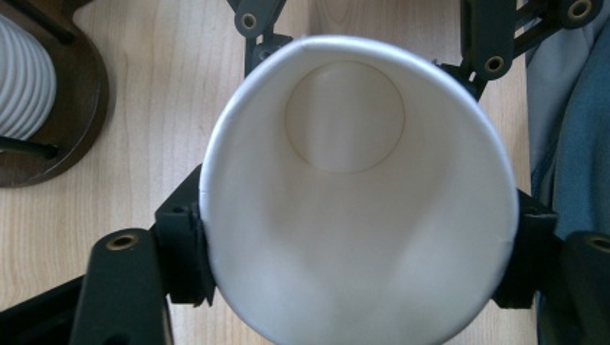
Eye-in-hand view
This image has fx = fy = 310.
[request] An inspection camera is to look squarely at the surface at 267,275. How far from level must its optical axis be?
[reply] ~41 degrees
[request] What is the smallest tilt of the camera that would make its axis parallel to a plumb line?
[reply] ~7 degrees
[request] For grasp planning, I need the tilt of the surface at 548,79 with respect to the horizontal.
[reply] ~34 degrees
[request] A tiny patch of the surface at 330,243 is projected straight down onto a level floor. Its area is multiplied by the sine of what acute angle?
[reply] ~44 degrees
